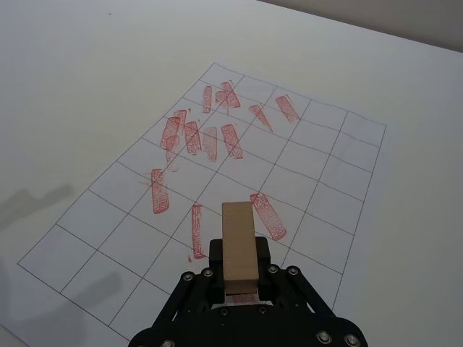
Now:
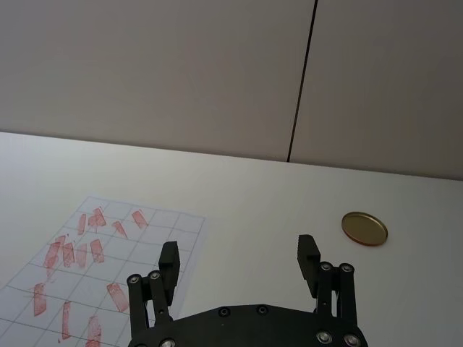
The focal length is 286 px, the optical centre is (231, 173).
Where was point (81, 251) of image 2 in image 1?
[209, 137]
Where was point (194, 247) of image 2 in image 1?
[374, 166]
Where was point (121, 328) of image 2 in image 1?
[276, 261]
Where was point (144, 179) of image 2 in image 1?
[289, 53]
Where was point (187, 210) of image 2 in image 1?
[358, 108]
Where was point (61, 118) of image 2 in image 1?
out of view
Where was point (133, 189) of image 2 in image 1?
[275, 64]
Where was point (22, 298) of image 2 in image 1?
[136, 184]
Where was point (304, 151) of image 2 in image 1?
out of view
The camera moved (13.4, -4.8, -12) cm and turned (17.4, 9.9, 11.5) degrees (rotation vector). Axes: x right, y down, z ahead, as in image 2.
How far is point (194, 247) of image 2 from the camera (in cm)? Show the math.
In image 1: (374, 166)
Lens distortion: small
Corrected for the turn = (374, 166) rotated by (-17.4, -9.9, -11.5) degrees = (324, 229)
Parallax in x = 324 - 194 = 130 px
Pixels from centre = 324 - 231 = 93 px
Depth = (focal length * move right - pixels from centre * move ahead) / parallax = (286 * 13.4 - 93 * (-12)) / 130 = (3832.4 - (-1116)) / 130 = 4948.4 / 130 = 38.1 cm
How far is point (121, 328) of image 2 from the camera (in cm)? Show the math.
In image 1: (276, 261)
Lens distortion: small
Corrected for the turn = (276, 261) rotated by (-17.4, -9.9, -11.5) degrees = (257, 358)
Parallax in x = 257 - 121 = 136 px
Pixels from centre = 257 - 231 = 26 px
Depth = (focal length * move right - pixels from centre * move ahead) / parallax = (286 * 13.4 - 26 * (-12)) / 136 = (3832.4 - (-312)) / 136 = 4144.4 / 136 = 30.5 cm
